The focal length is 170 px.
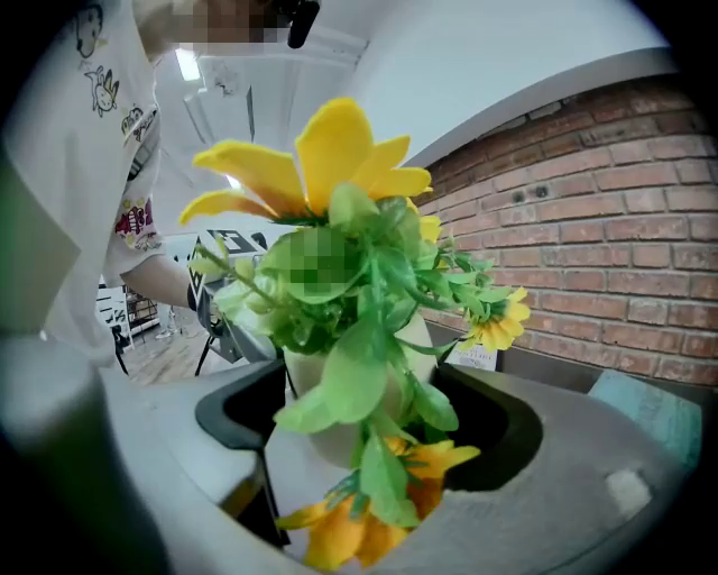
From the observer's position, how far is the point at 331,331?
75 millimetres

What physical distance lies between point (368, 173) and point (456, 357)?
1.543 ft

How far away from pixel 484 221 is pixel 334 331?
604 mm

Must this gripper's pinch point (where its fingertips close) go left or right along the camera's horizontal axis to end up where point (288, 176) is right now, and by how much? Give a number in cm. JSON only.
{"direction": "left", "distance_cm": 2.3}

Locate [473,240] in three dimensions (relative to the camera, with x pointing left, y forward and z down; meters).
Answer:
(-0.379, 0.506, -0.140)

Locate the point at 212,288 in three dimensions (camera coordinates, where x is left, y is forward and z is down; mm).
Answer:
(153, 142, 6)

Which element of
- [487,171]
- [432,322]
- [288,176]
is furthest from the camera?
[432,322]

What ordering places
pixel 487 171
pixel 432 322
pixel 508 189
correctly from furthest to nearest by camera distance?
pixel 432 322 > pixel 487 171 > pixel 508 189

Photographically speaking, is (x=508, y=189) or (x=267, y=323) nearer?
(x=267, y=323)

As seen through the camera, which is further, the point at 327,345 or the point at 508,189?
the point at 508,189

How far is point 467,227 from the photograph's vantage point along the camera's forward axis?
1.713 ft

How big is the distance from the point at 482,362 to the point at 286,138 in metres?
3.252

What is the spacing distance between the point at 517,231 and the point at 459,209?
8.82 inches

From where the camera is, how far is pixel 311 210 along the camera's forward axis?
7.5cm

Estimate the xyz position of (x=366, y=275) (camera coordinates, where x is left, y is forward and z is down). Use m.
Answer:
(-0.002, 0.072, -0.003)

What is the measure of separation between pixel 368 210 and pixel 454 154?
0.712 m

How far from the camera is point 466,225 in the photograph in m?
0.525

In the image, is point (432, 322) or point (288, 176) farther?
point (432, 322)

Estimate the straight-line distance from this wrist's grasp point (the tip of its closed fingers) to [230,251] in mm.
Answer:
176

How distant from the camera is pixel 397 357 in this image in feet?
0.240

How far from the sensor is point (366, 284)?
7.2 centimetres

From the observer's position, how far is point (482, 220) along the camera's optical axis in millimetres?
466

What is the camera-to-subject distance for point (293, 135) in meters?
1.967

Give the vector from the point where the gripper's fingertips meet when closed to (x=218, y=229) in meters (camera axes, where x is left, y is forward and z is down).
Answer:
(0.175, 0.067, -0.120)

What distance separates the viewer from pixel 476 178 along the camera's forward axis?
0.456 m

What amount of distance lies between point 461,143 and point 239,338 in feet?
2.398

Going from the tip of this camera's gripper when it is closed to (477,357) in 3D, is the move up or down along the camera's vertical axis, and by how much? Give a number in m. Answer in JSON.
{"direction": "down", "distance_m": 0.142}
